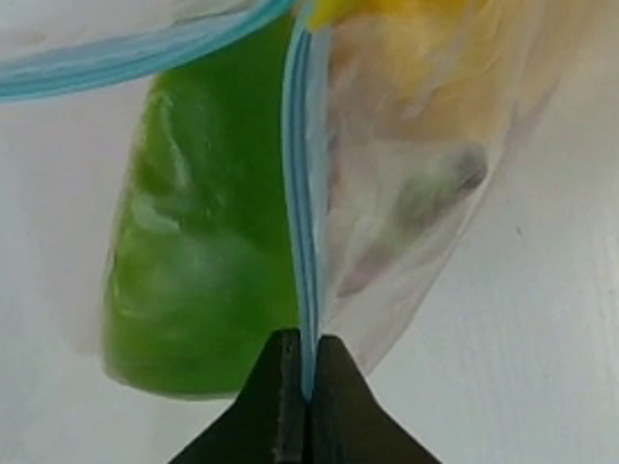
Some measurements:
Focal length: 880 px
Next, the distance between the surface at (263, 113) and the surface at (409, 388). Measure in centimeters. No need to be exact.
17 cm
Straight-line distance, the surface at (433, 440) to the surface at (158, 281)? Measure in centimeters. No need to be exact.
17 cm
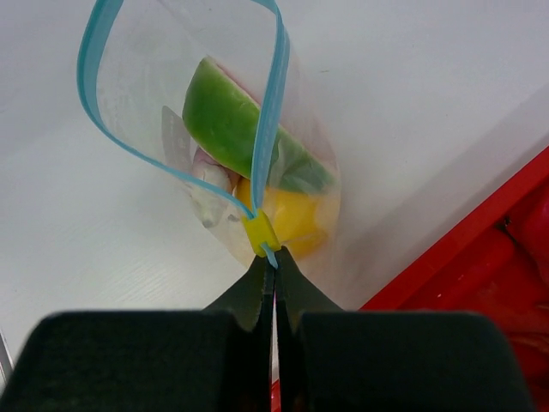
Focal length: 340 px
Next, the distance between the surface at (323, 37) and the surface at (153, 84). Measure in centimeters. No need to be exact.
19 cm
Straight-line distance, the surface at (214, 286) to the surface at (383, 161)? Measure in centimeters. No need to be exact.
19 cm
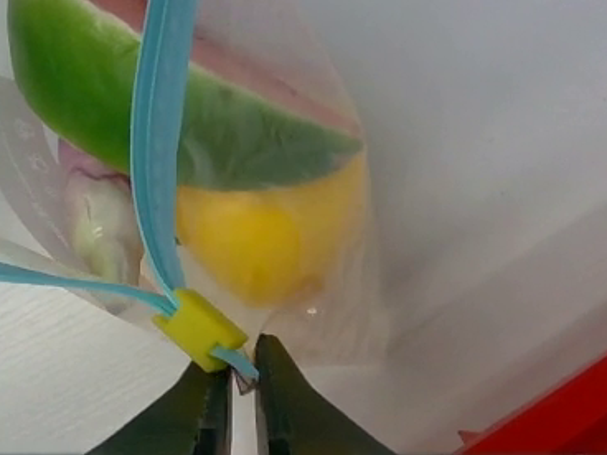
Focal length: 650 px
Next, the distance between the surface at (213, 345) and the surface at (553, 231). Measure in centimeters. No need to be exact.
20 cm
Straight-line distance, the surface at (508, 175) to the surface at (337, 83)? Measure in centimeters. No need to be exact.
9 cm
